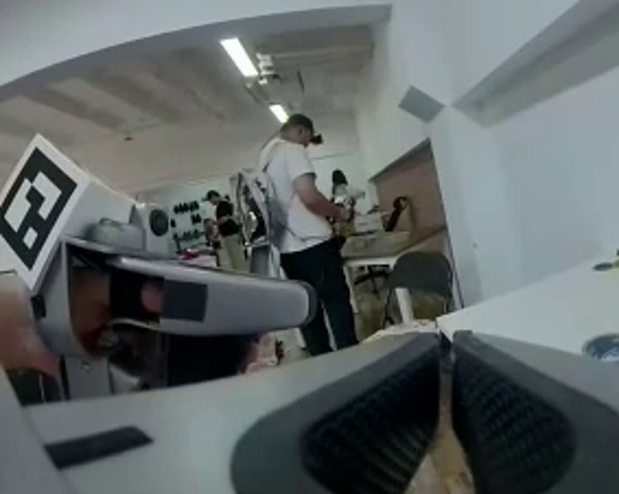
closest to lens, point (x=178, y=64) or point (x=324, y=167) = Point (x=178, y=64)
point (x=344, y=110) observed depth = 5.20 m
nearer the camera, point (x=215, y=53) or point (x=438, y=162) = Point (x=438, y=162)
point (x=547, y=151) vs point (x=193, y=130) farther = Point (x=193, y=130)
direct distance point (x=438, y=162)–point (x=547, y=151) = 0.80 m
